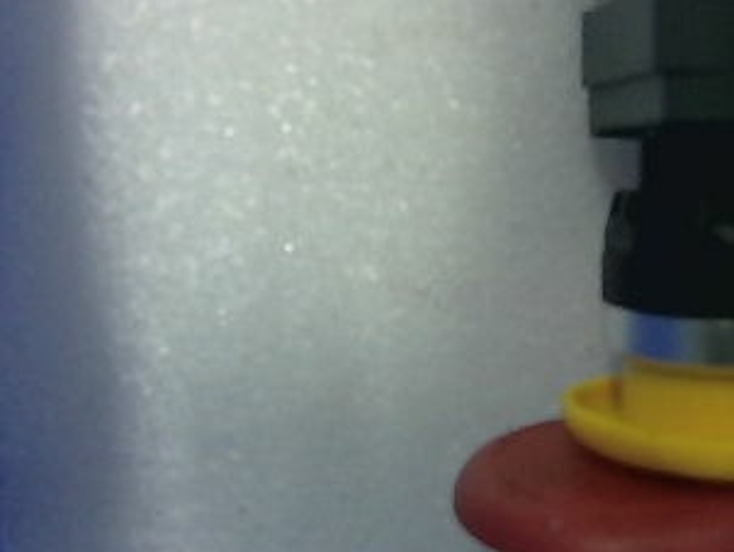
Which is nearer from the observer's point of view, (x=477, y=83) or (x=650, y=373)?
(x=650, y=373)

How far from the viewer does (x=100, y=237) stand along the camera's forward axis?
15.3 centimetres

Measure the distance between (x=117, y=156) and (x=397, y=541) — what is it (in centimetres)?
6.6

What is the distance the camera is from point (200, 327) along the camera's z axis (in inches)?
6.11

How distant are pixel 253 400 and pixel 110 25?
52 mm

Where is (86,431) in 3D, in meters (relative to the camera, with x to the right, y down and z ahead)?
(-0.038, 0.021, 0.158)

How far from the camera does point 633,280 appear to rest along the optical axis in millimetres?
121

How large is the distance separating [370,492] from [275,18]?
0.217ft

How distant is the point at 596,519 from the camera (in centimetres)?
12.2

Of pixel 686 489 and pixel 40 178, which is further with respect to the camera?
pixel 40 178

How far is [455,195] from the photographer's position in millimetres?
152

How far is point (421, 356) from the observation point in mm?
157

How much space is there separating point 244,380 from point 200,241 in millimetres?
20

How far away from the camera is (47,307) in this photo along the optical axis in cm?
15.4

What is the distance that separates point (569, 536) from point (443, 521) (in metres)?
0.043

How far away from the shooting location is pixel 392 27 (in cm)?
14.8

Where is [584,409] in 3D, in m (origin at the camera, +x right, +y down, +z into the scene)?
(0.025, 0.015, 0.127)

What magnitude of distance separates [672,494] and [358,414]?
0.163 ft

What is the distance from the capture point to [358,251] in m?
0.154

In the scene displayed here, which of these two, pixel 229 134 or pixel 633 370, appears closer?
pixel 633 370

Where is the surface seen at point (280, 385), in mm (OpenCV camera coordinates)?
(-12, 15, 157)
